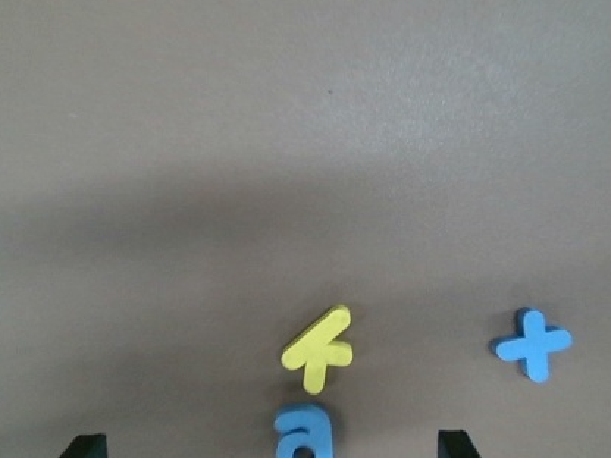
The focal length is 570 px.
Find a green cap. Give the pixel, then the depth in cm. I don't see any green cap in this image.
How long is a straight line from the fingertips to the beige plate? No beige plate in view, so I can't say.
